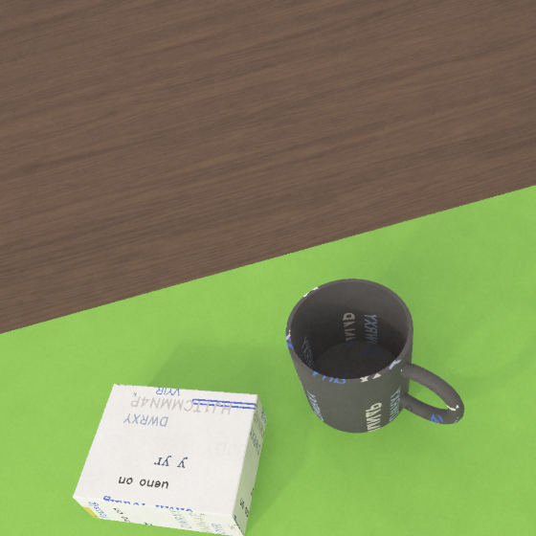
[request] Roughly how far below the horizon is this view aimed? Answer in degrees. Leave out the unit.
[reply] 48
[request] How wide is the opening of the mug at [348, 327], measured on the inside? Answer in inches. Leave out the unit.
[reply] 3.0
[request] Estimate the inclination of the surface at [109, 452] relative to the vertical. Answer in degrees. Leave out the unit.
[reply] 90
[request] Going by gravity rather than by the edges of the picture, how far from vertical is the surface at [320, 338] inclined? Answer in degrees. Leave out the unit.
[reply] 4
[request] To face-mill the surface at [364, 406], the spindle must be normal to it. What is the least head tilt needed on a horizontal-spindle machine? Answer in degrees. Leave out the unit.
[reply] 3
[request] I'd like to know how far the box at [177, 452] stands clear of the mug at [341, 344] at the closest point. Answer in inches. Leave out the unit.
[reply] 1.2
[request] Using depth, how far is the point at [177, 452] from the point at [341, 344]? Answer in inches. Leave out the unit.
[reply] 5.9
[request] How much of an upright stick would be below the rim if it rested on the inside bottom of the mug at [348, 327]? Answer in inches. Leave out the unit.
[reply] 2.7
